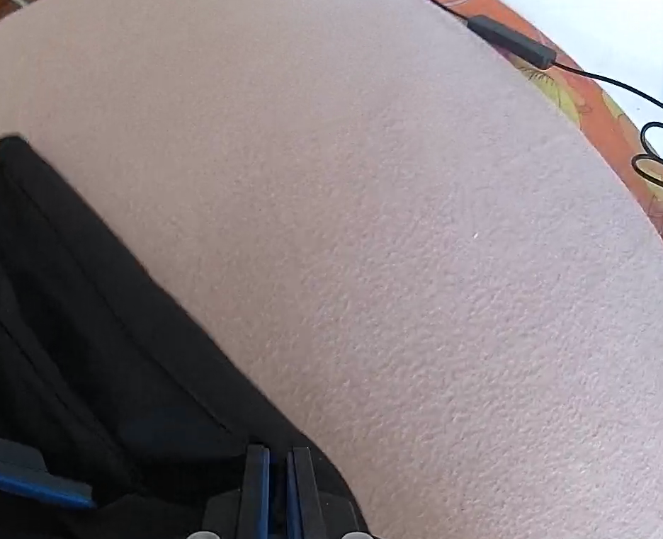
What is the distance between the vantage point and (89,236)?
0.512ft

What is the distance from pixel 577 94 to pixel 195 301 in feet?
1.030

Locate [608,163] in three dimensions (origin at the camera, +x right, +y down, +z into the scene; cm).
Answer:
(19.2, -8.0, 25.1)

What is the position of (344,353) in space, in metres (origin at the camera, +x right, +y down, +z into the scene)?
(0.005, 0.032, 0.168)

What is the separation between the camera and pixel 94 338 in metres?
0.138

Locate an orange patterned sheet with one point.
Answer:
(620, 120)

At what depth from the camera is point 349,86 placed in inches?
9.18

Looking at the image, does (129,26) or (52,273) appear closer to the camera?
(52,273)

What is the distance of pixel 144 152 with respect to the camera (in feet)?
0.648

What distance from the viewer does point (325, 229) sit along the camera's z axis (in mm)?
190

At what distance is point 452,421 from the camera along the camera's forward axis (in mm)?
162

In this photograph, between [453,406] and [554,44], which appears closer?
[453,406]

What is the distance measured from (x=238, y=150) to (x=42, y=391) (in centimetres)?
13.9

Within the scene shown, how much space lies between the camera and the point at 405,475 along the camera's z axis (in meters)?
0.152

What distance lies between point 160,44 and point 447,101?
0.178 metres

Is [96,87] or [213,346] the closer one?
[213,346]

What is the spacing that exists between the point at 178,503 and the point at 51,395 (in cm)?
5.9

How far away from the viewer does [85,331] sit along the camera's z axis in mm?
139
